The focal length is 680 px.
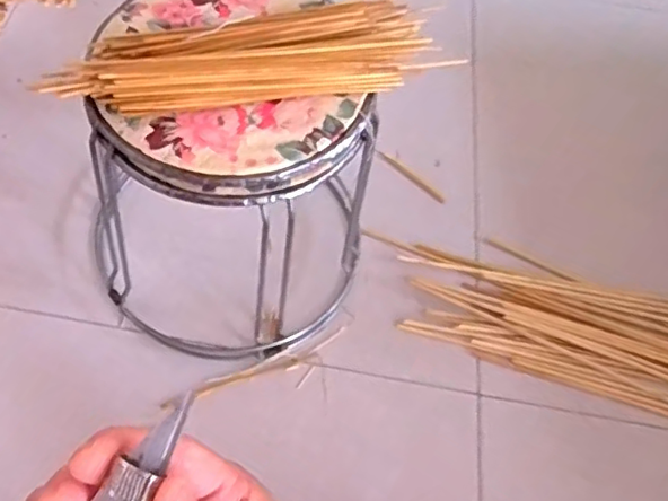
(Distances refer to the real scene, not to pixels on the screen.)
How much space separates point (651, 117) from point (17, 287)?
1.037m

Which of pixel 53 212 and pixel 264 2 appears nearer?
pixel 264 2

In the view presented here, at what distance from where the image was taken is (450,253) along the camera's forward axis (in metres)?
0.960

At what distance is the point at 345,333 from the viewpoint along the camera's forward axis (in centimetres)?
88.1

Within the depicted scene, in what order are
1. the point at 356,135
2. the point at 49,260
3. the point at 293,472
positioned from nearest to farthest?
the point at 356,135 → the point at 293,472 → the point at 49,260

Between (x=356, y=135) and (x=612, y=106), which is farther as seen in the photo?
(x=612, y=106)

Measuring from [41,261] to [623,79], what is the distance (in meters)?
1.001

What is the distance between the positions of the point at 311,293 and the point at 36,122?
0.501 metres

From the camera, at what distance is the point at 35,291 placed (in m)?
0.870

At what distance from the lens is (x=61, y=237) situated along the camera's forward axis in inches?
35.12

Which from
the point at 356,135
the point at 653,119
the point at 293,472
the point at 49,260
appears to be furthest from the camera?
the point at 653,119

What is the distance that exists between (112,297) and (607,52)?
95.9 centimetres

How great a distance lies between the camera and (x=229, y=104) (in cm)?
61.3

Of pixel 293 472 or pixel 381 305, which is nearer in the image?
pixel 293 472

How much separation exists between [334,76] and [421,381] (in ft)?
1.357

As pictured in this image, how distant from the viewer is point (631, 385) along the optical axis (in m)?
0.901

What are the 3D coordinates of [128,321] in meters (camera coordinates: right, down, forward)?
(-0.258, 0.089, 0.842)

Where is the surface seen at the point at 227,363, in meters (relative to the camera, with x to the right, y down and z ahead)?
(-0.132, 0.138, 0.840)

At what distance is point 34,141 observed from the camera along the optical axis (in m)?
0.983

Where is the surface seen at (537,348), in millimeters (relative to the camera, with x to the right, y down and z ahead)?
(254, 121, 912)

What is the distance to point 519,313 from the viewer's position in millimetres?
932

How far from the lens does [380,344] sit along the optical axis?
0.882 m

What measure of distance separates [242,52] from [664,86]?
2.885 feet
